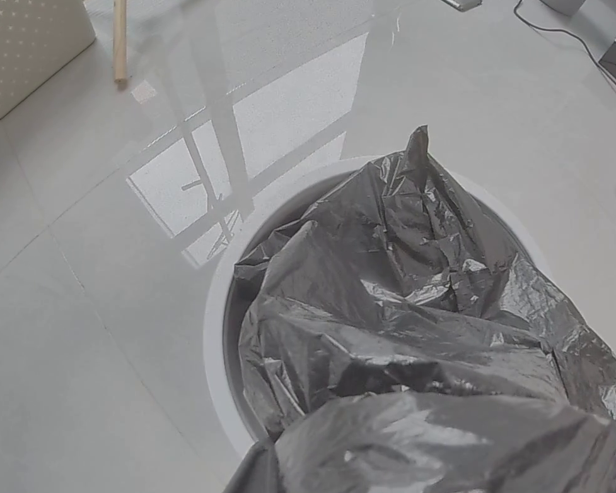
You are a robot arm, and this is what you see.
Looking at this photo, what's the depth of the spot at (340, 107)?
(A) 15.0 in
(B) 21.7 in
B
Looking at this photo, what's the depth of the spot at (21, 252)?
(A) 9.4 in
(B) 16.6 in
B
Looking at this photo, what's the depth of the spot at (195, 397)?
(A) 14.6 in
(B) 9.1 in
A
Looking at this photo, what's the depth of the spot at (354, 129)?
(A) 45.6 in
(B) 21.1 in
B
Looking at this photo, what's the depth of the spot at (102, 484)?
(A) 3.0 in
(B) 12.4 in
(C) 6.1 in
B
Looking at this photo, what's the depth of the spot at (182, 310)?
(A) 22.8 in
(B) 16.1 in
B
